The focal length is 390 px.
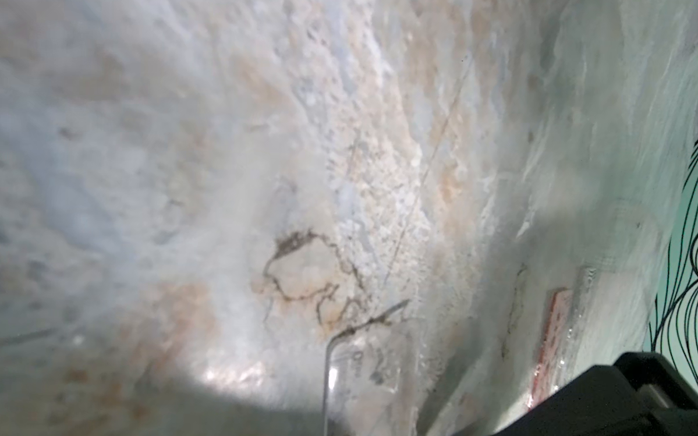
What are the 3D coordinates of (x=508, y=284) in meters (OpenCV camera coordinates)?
(0.064, 0.026, 0.155)

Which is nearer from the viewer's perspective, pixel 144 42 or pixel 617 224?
pixel 144 42

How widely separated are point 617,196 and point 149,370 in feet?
0.966

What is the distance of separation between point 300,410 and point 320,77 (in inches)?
2.54

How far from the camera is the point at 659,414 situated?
0.120m

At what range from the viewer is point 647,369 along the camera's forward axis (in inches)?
5.62

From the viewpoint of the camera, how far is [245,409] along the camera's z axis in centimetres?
7.3

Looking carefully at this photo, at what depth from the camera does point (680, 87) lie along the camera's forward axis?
361 mm

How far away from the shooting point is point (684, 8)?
11.98 inches

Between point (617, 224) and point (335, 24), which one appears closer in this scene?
point (335, 24)

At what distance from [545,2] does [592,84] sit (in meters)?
0.069

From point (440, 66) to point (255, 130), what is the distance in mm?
56

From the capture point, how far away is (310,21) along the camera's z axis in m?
0.073

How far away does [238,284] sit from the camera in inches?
2.70

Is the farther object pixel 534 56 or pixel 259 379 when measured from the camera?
pixel 534 56

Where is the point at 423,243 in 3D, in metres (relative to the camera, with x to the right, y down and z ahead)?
(0.020, 0.007, 0.107)

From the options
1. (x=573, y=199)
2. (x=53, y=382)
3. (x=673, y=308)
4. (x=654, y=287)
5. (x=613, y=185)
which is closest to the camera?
(x=53, y=382)

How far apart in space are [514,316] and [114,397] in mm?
154

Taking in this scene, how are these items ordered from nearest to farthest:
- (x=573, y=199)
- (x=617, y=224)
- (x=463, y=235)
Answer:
(x=463, y=235)
(x=573, y=199)
(x=617, y=224)

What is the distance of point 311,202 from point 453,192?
5.3cm

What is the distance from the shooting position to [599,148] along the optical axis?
0.212m

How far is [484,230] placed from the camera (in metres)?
0.132

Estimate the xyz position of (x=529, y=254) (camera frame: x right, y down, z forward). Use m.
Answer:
(0.077, 0.015, 0.166)
